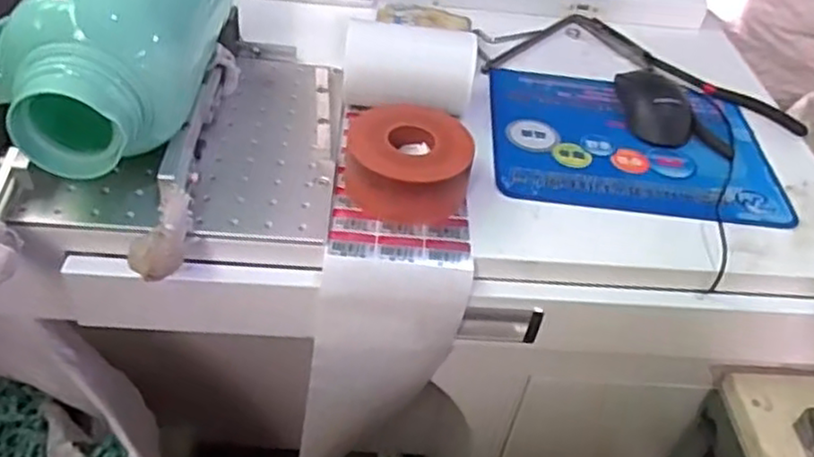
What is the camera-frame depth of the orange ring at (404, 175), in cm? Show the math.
Edges: (344, 164), (472, 164)
Actual size parallel to the image plane ≈ 10.1 cm
Apparent size = 472 − 344 = 128 px
Focal length ≈ 700 px
Depth = focal length × actual size / apparent size = 700 × 10.1 / 128 = 55.2 cm
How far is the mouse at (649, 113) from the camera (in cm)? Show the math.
Edges: (622, 107), (691, 108)
Actual size parallel to the image plane ≈ 6.7 cm
Apparent size = √((691 − 622)² + (108 − 107)²) = 69 px
Depth = focal length × actual size / apparent size = 700 × 6.7 / 69 = 68.0 cm
